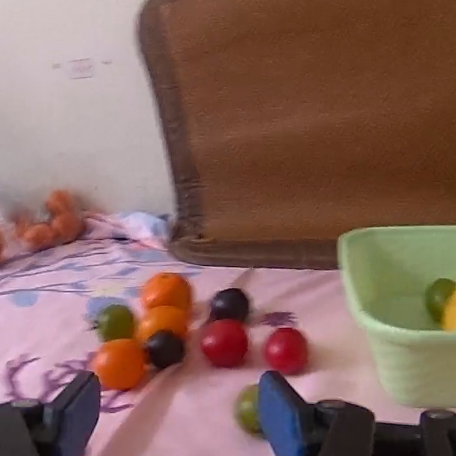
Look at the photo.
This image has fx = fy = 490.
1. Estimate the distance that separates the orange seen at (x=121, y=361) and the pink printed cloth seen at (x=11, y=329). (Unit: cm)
14.3 cm
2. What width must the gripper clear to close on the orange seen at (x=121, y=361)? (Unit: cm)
3.4 cm
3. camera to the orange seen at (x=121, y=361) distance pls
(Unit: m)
0.283 m
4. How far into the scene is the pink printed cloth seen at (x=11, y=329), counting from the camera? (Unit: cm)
38.3 cm
